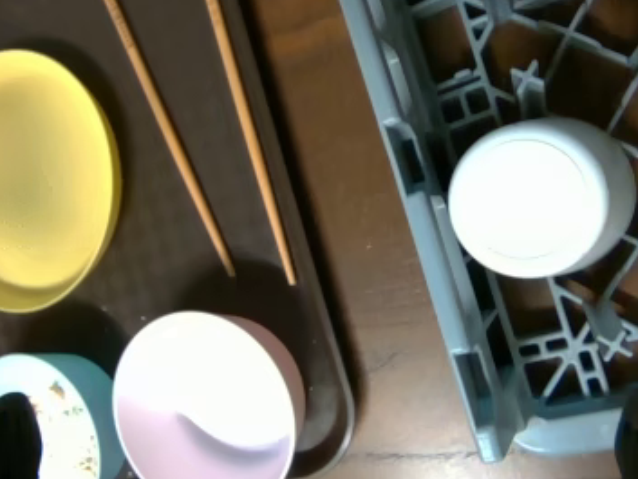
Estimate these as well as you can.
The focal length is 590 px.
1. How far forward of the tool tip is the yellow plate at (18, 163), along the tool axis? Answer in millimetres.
339 millimetres
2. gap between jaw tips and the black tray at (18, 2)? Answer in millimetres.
446 millimetres
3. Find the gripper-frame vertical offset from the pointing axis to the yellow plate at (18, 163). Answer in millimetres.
Down: 66 millimetres
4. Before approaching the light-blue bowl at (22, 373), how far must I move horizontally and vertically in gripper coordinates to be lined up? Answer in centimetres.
Left: 21.1 centimetres / down: 19.6 centimetres
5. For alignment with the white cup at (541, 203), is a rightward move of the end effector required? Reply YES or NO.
YES
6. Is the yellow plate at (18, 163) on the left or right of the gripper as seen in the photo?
Left
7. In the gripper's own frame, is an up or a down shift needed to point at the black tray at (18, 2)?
Up
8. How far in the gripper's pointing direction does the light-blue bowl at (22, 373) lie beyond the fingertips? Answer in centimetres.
26.1 centimetres
